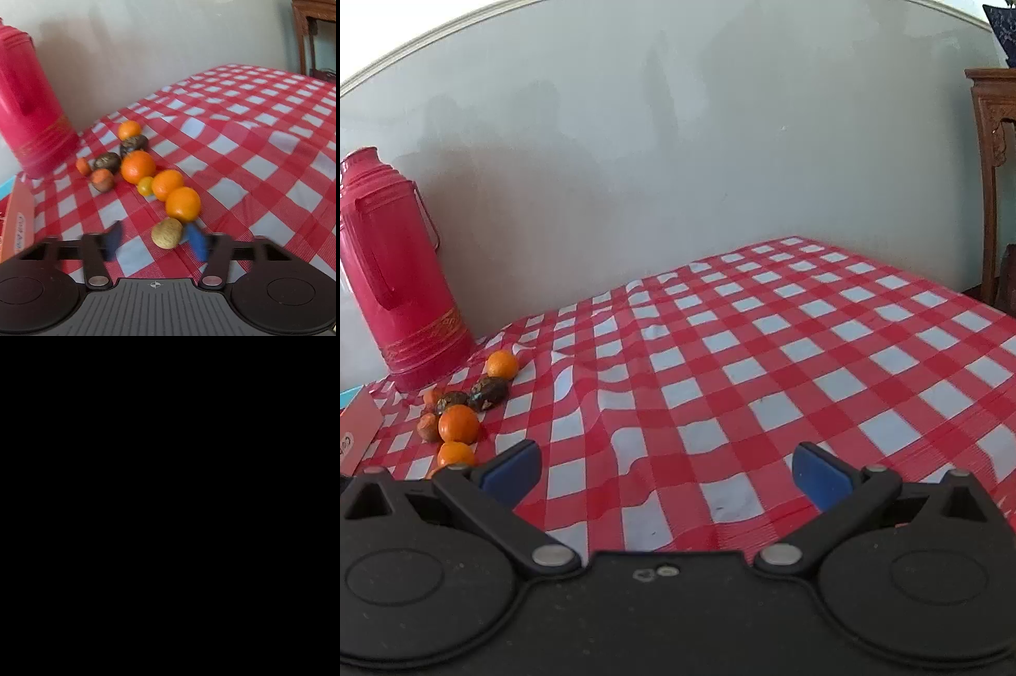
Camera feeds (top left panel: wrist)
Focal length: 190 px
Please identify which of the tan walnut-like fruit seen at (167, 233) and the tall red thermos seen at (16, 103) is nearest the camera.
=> the tan walnut-like fruit
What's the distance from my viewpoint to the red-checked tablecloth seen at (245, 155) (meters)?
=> about 0.228 meters
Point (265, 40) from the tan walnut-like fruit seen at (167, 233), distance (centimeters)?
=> about 96.9 centimeters
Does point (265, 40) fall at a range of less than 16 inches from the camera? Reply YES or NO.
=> NO
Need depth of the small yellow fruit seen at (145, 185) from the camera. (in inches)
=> about 8.2 inches
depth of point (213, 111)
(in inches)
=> about 13.3 inches
